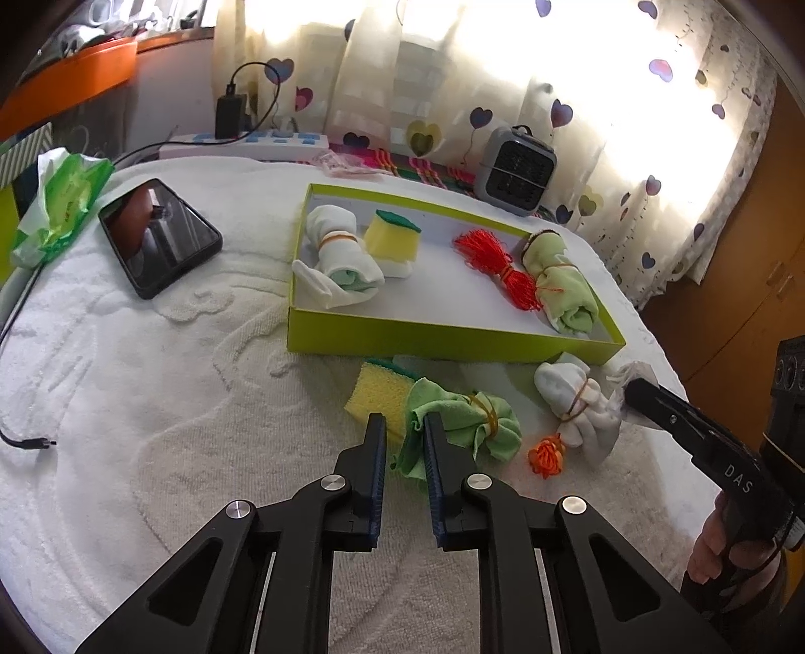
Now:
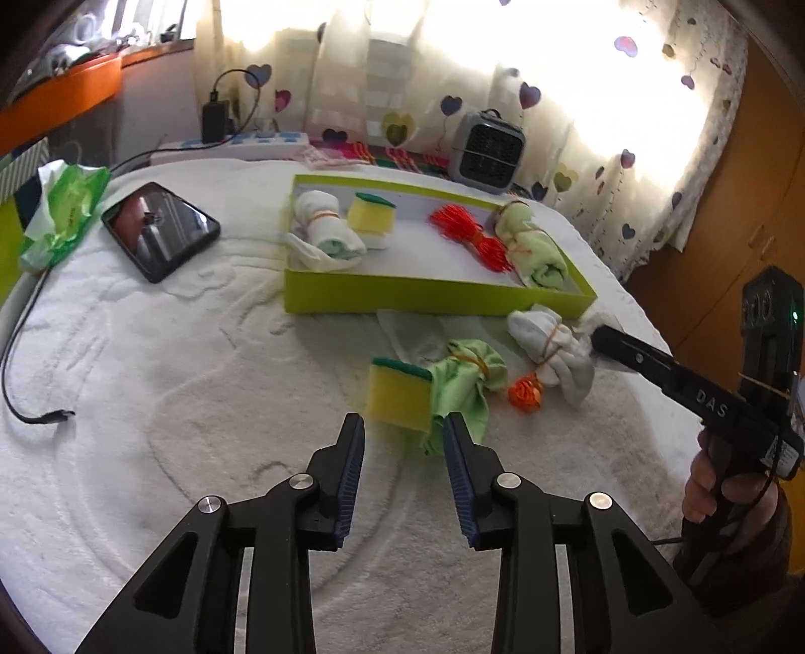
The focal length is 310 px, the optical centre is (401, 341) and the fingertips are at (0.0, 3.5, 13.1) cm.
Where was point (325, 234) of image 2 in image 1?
[339, 261]
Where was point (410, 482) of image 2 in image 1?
[418, 556]
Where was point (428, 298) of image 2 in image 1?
[451, 344]
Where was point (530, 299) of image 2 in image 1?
[560, 347]
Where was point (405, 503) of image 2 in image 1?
[410, 578]
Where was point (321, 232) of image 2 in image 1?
[334, 259]
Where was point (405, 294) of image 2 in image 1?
[426, 338]
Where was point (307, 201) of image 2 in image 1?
[321, 217]
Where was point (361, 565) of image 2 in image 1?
[359, 638]
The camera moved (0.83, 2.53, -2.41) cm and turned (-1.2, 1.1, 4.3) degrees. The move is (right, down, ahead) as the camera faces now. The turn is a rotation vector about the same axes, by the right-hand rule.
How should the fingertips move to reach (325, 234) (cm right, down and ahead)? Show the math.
Same point in image 1: (339, 261)
Lens distortion: too large to triangulate
Estimated depth ≈ 19.7 cm
Right of the camera ≈ -5.2 cm
Down from the camera ≈ -7.3 cm
Offset = (right, down, depth) - fingertips = (-5.2, -7.3, 19.7) - (0.0, 3.5, 13.1) = (-5.2, -10.8, 6.6) cm
Between the fingers? no
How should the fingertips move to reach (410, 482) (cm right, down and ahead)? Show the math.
Same point in image 1: (418, 556)
Lens distortion: too large to triangulate
Estimated depth ≈ 14.5 cm
Right of the camera ≈ 0.5 cm
Down from the camera ≈ 7.1 cm
Offset = (right, down, depth) - fingertips = (0.5, 7.1, 14.5) - (0.0, 3.5, 13.1) = (0.5, 3.6, 1.4) cm
Between the fingers? no
